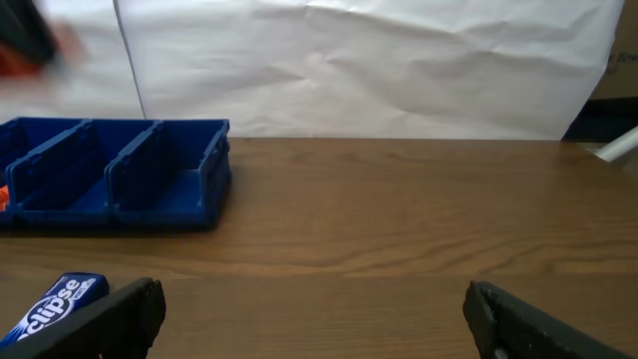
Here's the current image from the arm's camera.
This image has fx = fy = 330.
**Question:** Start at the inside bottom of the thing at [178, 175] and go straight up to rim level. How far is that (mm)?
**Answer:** 79

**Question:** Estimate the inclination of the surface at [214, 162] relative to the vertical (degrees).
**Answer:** 2

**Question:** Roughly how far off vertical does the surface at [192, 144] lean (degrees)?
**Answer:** 7

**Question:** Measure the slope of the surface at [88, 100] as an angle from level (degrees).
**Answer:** 90

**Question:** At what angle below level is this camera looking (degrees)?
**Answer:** 30

